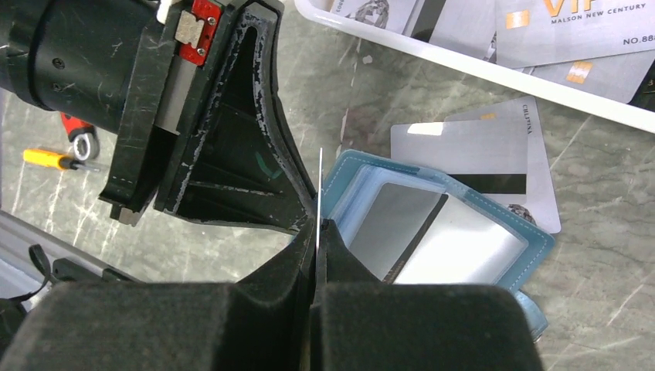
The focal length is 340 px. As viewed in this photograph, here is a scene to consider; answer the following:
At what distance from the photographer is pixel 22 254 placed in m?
0.455

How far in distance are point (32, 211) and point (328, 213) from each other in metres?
0.479

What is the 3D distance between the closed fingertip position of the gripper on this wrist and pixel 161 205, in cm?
7.2

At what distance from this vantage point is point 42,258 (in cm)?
38.3

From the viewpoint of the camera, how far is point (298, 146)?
27.2cm

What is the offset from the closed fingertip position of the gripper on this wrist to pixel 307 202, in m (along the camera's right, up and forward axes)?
(-0.008, 0.009, 0.028)

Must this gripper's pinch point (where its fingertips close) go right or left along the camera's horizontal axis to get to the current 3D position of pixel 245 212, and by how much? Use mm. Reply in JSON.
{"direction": "left", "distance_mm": 41}

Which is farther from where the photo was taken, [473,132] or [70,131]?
[70,131]

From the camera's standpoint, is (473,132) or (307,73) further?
(307,73)

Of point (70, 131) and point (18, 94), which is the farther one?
point (70, 131)

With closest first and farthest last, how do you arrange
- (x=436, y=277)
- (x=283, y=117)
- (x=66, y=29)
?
(x=66, y=29), (x=283, y=117), (x=436, y=277)

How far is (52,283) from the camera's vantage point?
404 mm

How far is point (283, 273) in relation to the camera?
8.5cm

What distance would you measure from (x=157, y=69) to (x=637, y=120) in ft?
0.659

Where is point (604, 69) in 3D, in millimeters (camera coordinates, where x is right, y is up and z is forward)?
(141, 59, 172)

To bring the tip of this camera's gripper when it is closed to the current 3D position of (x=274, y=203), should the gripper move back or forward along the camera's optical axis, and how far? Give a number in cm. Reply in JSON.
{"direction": "forward", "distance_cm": 2.7}

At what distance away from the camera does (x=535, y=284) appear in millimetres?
210

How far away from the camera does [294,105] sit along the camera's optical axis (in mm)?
270

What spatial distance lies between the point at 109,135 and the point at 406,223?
341 mm

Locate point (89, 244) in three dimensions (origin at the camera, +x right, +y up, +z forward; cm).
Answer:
(-29.6, -7.3, 40.1)

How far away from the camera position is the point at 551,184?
7.96 inches

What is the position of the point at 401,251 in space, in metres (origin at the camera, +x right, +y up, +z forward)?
(0.047, -0.047, 0.231)

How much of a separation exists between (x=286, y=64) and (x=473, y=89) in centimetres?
14.3

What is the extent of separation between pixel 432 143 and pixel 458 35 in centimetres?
6.8

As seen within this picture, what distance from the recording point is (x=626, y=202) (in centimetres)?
18.8

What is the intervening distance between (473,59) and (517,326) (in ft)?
0.574

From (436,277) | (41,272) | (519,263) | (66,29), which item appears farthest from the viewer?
(41,272)
